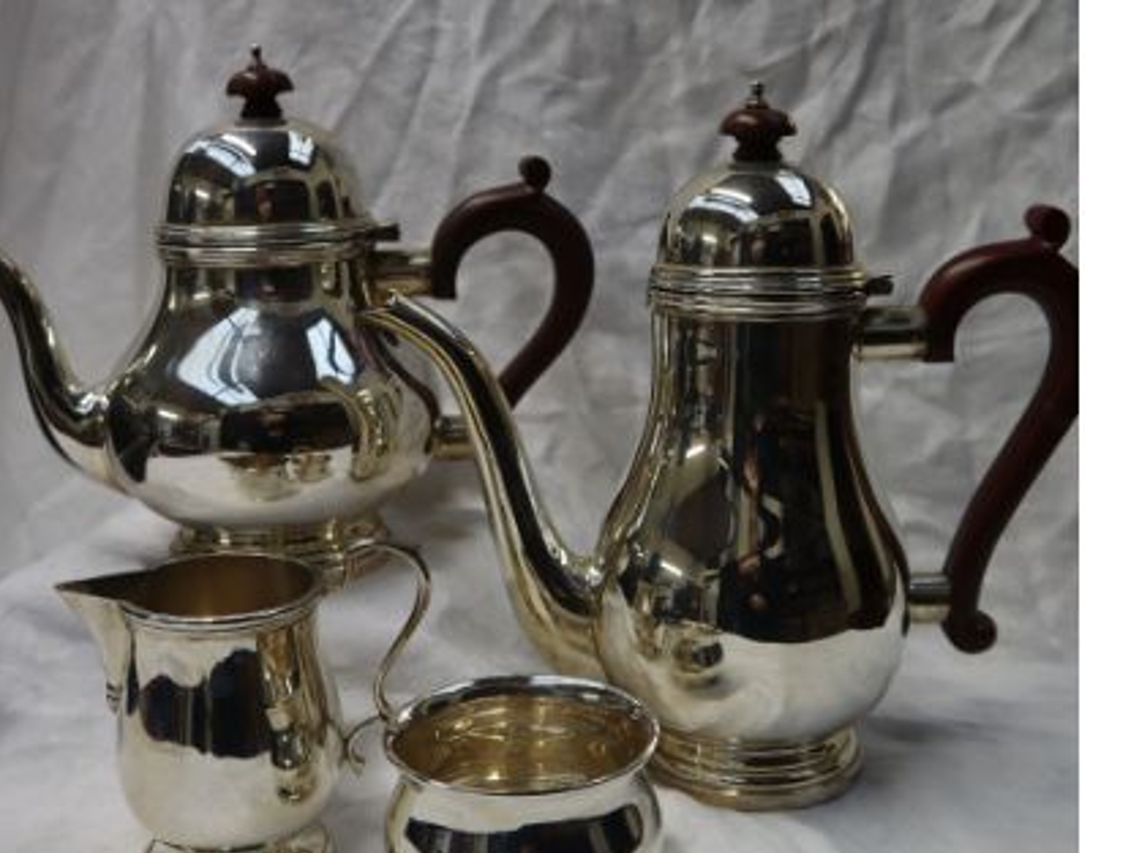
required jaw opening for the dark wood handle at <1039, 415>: 47 millimetres
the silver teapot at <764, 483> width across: 199 millimetres
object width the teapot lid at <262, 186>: 74 millimetres
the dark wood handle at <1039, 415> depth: 655 millimetres
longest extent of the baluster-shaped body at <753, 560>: 140 millimetres
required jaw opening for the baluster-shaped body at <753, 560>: 90 millimetres
